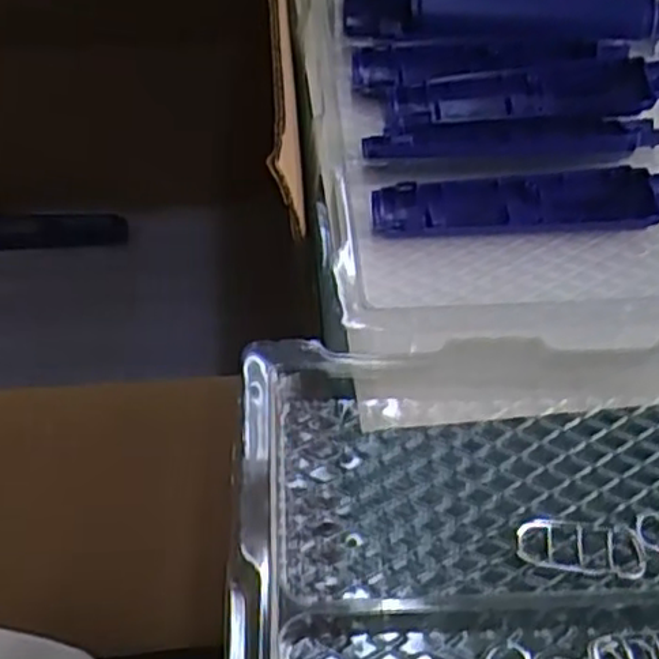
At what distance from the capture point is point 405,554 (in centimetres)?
34.4

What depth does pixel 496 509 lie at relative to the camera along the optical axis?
1.175 ft

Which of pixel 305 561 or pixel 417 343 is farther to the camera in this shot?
pixel 417 343

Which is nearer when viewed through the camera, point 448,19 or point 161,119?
point 448,19

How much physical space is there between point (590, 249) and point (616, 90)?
0.115 meters

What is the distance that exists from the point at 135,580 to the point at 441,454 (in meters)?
0.249

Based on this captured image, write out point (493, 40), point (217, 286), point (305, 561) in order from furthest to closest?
point (217, 286)
point (493, 40)
point (305, 561)

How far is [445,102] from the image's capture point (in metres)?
0.495

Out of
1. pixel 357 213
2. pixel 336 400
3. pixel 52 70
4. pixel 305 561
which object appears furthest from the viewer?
pixel 52 70

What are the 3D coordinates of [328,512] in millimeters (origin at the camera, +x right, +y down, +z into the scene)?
(0, 78, 353)

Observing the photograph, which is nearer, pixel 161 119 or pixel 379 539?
pixel 379 539

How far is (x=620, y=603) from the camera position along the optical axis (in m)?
0.324

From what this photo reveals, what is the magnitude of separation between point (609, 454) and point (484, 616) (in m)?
0.100

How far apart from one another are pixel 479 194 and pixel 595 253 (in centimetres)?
7.0

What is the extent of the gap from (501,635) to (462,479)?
0.224 feet

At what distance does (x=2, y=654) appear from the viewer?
1.314ft

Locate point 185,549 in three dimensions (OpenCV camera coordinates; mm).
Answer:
(-91, 139, 526)

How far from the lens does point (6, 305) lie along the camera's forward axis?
0.826m

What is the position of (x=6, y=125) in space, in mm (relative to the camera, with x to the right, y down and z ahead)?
(-302, -190, 786)

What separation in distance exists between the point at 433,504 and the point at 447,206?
0.172 meters

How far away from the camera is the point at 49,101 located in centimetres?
75.9

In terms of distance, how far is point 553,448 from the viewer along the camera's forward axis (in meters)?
0.374

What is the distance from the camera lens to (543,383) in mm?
386
